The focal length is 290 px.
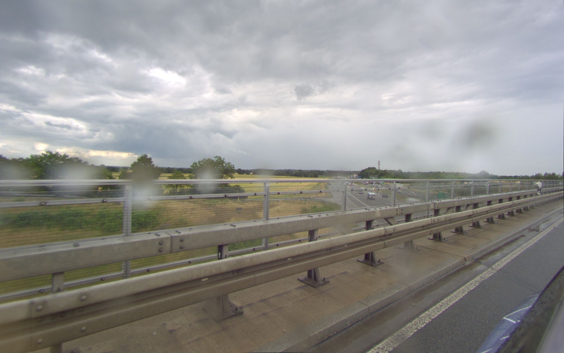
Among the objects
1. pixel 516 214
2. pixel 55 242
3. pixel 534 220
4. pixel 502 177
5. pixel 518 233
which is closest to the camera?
pixel 518 233

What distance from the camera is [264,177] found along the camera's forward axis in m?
4.45

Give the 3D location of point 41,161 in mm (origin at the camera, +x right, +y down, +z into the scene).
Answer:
(-64444, -2947, 79402)

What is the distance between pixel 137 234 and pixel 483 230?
2356 inches

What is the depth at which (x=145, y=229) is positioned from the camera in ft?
191

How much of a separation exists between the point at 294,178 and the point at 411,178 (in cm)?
422

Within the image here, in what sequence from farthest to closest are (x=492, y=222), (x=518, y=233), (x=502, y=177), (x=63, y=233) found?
(x=63, y=233) > (x=502, y=177) > (x=492, y=222) > (x=518, y=233)

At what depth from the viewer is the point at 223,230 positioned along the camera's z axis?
4833cm

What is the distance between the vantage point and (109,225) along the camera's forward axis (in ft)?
197

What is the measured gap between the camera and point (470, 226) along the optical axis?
787 cm

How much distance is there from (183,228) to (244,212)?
55.4 feet

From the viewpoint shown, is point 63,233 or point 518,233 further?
point 63,233

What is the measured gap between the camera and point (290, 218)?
173ft

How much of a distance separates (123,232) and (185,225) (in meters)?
13.5

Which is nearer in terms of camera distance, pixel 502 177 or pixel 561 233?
pixel 561 233

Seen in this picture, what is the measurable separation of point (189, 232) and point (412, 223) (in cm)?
4766

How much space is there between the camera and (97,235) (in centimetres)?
5432

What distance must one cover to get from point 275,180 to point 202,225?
51.5 m

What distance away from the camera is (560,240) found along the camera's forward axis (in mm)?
6762

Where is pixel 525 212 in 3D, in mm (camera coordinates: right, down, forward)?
(9389, 1447, 11074)

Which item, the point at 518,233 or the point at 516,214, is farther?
the point at 516,214

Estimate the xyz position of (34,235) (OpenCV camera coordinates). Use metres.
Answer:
(-45.39, 11.07, 54.22)

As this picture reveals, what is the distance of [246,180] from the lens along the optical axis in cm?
427
